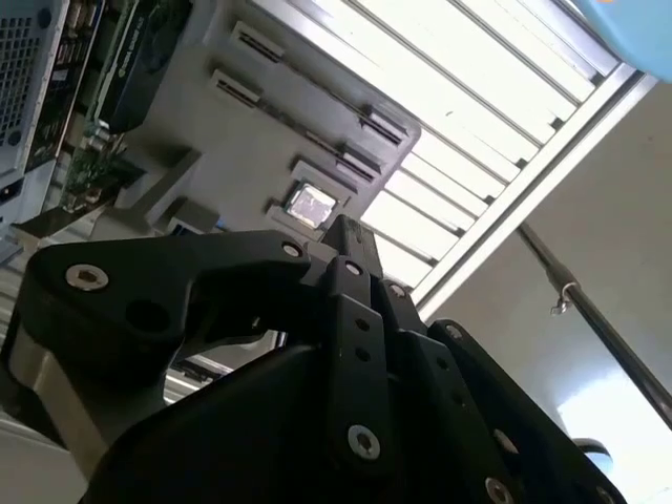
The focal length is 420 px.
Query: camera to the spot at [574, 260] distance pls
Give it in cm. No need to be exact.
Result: 132 centimetres
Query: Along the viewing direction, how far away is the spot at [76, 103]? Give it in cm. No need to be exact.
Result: 32 centimetres
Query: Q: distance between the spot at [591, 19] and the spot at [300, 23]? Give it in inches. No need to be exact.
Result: 8 inches
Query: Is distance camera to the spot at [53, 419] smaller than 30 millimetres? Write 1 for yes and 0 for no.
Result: 0
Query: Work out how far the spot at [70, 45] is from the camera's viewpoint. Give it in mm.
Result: 275 millimetres
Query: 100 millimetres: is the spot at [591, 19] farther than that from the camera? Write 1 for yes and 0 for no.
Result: 1
